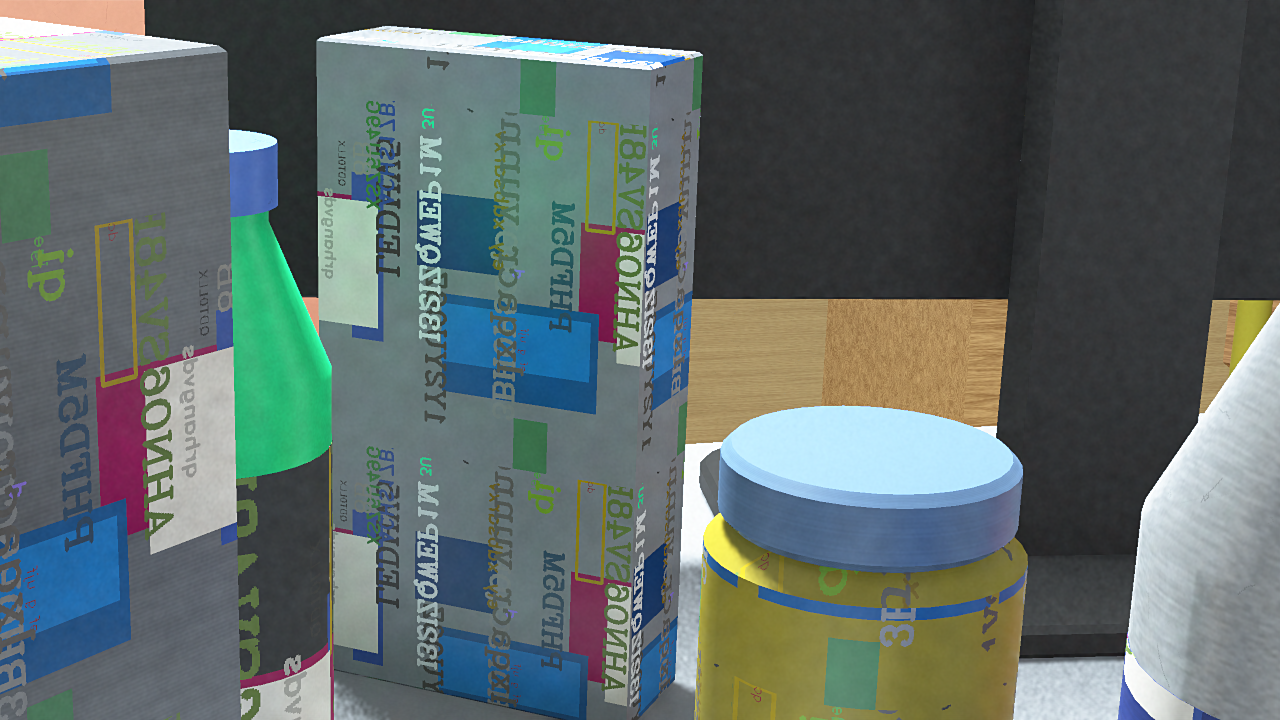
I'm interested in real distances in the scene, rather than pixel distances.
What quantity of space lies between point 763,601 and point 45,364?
157 millimetres

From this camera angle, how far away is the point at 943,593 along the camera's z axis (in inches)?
13.92

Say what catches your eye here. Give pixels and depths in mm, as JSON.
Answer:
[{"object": "box", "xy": [507, 361], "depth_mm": 485}]

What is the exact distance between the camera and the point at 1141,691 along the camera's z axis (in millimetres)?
273

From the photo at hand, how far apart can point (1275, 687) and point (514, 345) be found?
0.262 meters

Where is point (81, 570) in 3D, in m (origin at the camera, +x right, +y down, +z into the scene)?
(-0.072, 0.027, 0.253)

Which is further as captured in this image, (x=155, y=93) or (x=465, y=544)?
(x=465, y=544)

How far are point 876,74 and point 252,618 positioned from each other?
27.2cm

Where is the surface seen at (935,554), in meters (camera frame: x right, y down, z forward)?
(0.053, 0.035, 0.352)

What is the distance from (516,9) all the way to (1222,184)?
214mm

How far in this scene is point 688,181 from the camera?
486 millimetres

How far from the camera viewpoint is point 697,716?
0.385 metres

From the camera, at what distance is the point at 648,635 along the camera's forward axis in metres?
0.504

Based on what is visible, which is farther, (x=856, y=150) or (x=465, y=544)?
(x=856, y=150)

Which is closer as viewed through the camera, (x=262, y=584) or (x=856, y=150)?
(x=262, y=584)

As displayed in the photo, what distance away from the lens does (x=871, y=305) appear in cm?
292.9

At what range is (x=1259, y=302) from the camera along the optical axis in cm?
159.5

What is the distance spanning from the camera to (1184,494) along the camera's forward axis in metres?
0.266
